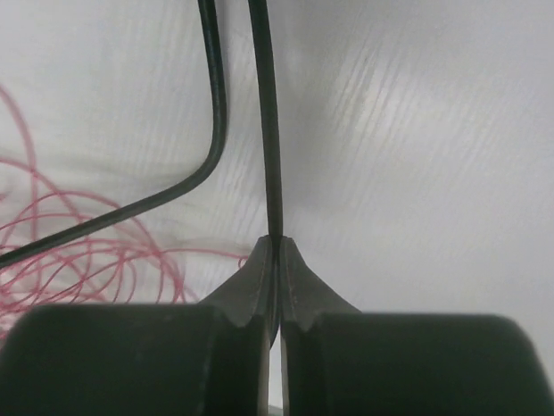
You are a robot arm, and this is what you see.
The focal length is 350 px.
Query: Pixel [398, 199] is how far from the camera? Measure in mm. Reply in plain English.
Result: From the lens, pixel [398, 199] is about 180 millimetres away.
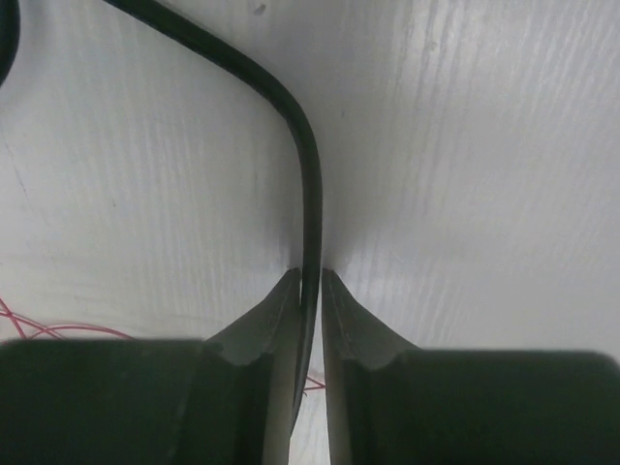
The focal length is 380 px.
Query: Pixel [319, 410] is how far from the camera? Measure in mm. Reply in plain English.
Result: From the lens, pixel [319, 410] is about 202 millimetres away.
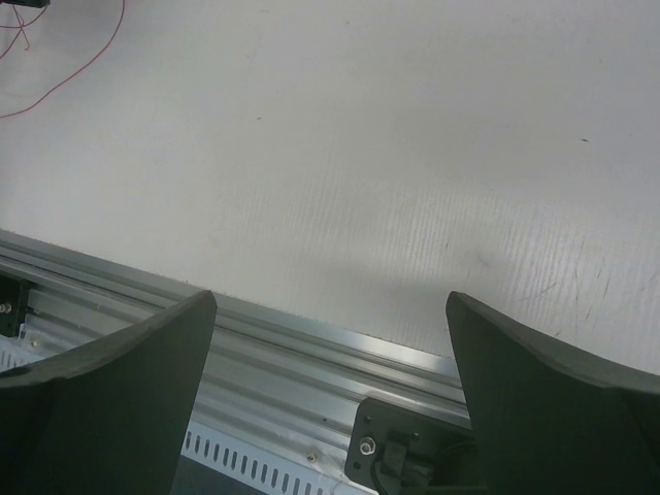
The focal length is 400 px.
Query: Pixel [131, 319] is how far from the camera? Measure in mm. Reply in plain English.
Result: From the lens, pixel [131, 319] is about 417 millimetres away.
